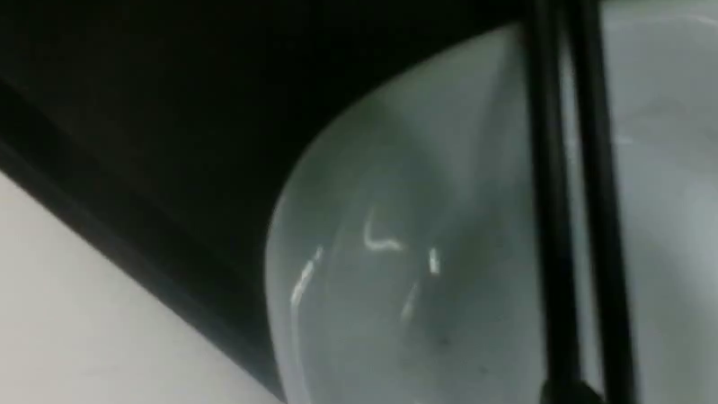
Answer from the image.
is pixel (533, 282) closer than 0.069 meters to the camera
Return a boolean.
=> False
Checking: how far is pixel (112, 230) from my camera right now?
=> Maybe 0.197 meters.
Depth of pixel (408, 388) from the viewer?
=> About 0.177 meters from the camera.
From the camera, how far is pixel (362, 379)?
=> Depth: 0.176 meters.
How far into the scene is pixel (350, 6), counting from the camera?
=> 0.174 meters.
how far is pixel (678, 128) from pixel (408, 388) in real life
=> I get 0.079 meters.
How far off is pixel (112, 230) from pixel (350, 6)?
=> Around 0.077 meters, point to point.
